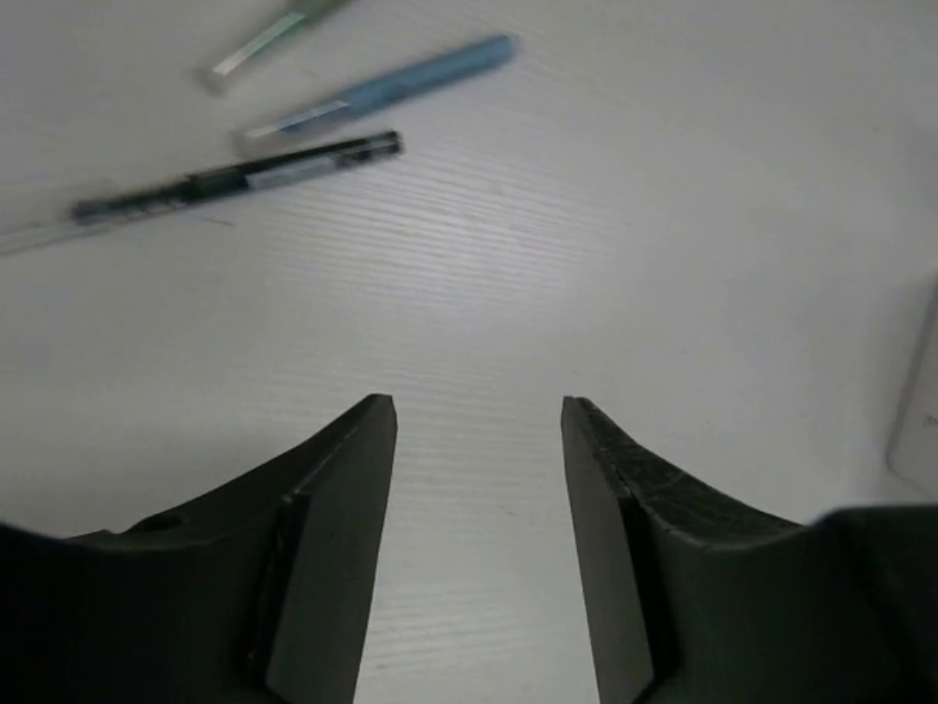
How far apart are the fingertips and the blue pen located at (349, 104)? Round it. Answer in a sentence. Measured at the fingertips, my distance to the blue pen located at (349, 104) is 0.14 meters.
